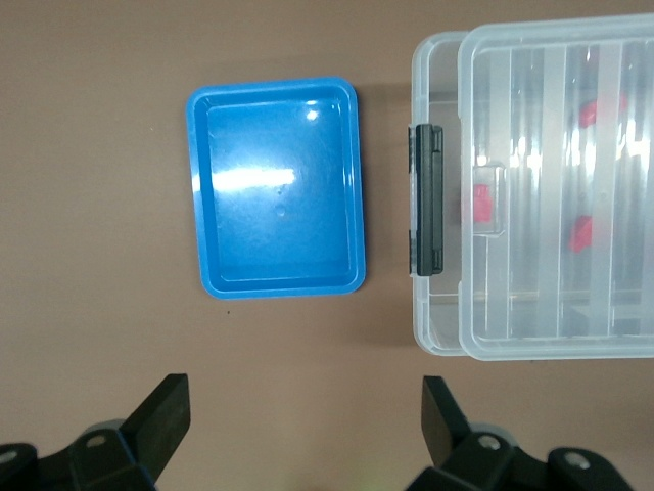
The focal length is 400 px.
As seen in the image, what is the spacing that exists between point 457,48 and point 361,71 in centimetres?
18.6

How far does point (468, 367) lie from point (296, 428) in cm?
31.4

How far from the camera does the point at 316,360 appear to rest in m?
0.674

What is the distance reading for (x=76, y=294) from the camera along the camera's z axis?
673mm

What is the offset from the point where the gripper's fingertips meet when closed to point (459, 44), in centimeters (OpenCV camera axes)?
(16.0, -30.0, 29.1)

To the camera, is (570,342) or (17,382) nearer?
(570,342)

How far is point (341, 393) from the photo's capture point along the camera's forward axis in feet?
2.229

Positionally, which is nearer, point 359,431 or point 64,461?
point 64,461

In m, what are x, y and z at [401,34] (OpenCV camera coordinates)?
(0.109, -0.332, 0.607)

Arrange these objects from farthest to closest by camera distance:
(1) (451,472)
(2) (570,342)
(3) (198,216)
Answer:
(3) (198,216) > (2) (570,342) > (1) (451,472)

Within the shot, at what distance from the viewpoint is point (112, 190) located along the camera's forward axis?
650 mm

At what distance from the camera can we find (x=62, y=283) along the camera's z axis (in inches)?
26.43

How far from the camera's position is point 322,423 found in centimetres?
68.7

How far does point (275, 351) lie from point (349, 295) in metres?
0.160

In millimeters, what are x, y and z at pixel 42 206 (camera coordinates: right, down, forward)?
(-481, -73, 656)

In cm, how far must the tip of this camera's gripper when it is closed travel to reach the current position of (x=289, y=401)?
56.0

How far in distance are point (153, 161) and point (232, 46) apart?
22.1cm

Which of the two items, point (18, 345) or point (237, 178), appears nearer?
point (237, 178)

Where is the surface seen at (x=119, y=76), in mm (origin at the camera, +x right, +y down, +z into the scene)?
(-337, -277, 627)

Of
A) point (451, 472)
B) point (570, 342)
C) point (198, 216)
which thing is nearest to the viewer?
point (451, 472)

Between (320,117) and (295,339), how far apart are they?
1.200 feet

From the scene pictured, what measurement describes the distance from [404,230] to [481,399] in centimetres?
32.0

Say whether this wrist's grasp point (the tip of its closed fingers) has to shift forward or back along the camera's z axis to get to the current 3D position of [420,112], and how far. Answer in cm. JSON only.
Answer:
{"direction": "forward", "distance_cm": 29.6}

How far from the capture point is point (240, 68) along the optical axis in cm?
62.0

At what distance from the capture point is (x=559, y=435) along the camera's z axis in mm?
677

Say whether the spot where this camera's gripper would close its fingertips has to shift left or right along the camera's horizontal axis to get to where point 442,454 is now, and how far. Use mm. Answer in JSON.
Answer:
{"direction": "right", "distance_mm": 45}

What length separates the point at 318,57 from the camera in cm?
61.5
